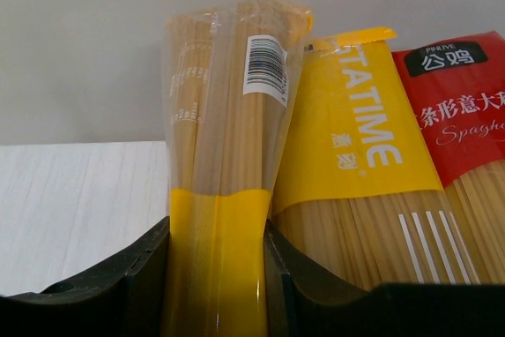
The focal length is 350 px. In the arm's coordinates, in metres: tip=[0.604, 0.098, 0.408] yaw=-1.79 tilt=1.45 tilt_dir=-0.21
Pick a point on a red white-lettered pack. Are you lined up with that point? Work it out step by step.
Red white-lettered pack: pixel (461, 122)
Where the gripper would land if lowered straight down: (217, 225)
Gap right in the image: about 0.122 m
Gap up in the image: about 0.054 m
Image right, in the arm's axes = (cos(yaw), sin(yaw)) = (cos(-1.79), sin(-1.79)) = (-0.217, -0.976)
Image up, in the arm's axes = (-sin(yaw), cos(yaw)) = (0.976, -0.217)
Move = gap right * image right + gap up * image up = 0.122 * (-0.217, -0.976) + 0.054 * (0.976, -0.217) = (0.026, -0.131) m
Goal = tip + move = (0.604, 0.098) + (0.026, -0.131) = (0.630, -0.033) m
Distance to move = sqrt(0.026^2 + (-0.131)^2) = 0.134 m
Lined up (within 0.02 m)? 0.134 >= 0.02, so no
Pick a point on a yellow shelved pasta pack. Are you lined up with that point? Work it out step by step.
Yellow shelved pasta pack: pixel (342, 157)
Where the gripper would land if lowered straight down: (217, 225)
Gap right in the image: about 0.060 m
Gap up in the image: about 0.038 m
Image right, in the arm's axes = (cos(yaw), sin(yaw)) = (cos(-1.79), sin(-1.79)) = (-0.217, -0.976)
Image up, in the arm's axes = (-sin(yaw), cos(yaw)) = (0.976, -0.217)
Move = gap right * image right + gap up * image up = 0.060 * (-0.217, -0.976) + 0.038 * (0.976, -0.217) = (0.024, -0.067) m
Goal = tip + move = (0.604, 0.098) + (0.024, -0.067) = (0.628, 0.031) m
Distance to move = sqrt(0.024^2 + (-0.067)^2) = 0.071 m
Lined up (within 0.02 m)? 0.071 >= 0.02, so no
